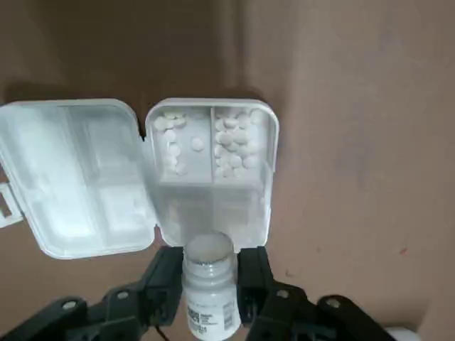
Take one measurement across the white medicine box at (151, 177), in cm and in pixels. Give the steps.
Physical size ≈ 15.1 cm
Opposite edges: (10, 179), (272, 176)
Apparent size = √((272 - 10)² + (179 - 176)²) = 262 px
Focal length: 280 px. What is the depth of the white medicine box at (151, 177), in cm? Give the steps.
Distance = focal length · physical size / apparent size = 280 · 15.1 / 262 = 16.1 cm
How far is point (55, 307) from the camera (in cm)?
9.0
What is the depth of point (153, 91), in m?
0.159
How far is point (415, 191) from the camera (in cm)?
20.8
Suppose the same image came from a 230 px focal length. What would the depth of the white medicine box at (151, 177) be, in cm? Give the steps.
Distance = focal length · physical size / apparent size = 230 · 15.1 / 262 = 13.3 cm
